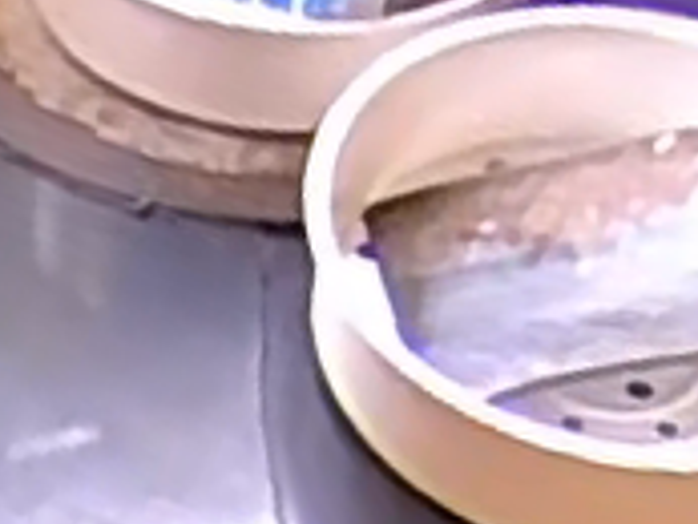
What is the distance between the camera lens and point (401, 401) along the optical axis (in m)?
0.713

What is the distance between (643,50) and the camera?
32.67 inches

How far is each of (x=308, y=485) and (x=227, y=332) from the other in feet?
0.248

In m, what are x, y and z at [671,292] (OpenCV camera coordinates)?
(0.107, 0.010, 0.765)

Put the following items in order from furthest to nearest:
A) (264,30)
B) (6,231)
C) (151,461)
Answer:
(6,231) → (264,30) → (151,461)

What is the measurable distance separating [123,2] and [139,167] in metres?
0.068

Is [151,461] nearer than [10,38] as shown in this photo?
Yes

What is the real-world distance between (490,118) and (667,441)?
135mm

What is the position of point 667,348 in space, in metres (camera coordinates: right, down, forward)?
(0.105, 0.029, 0.762)

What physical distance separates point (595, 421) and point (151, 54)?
226 millimetres

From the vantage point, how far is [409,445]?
0.725 metres

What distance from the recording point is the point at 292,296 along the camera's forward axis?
0.792 m

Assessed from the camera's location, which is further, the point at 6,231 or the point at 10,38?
the point at 6,231

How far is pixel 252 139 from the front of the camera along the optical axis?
0.876m

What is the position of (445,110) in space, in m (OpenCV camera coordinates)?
(0.034, -0.054, 0.825)

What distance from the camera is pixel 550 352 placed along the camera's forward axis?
76.9 centimetres

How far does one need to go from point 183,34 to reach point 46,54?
7.5cm

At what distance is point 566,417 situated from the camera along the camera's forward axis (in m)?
0.774

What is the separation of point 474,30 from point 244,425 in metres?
0.173

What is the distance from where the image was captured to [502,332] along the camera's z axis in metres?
0.777

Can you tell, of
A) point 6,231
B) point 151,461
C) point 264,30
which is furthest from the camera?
point 6,231

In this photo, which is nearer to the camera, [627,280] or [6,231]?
[627,280]

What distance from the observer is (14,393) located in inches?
43.72
